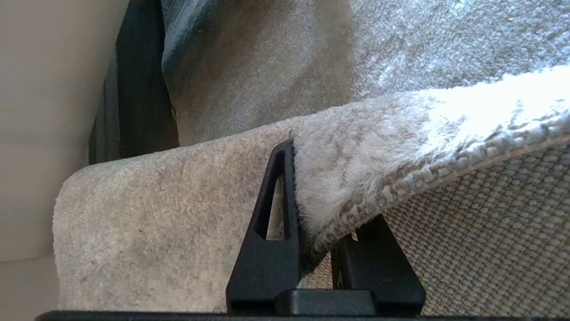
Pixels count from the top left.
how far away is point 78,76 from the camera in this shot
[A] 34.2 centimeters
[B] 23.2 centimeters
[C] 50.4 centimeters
B

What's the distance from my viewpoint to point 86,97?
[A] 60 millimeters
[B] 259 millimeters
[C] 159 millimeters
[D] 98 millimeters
B

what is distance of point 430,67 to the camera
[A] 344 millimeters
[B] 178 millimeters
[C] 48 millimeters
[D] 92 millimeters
B

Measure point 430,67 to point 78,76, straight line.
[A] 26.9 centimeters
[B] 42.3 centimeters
A

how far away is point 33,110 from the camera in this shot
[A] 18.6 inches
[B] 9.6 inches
B

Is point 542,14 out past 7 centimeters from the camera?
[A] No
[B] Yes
B

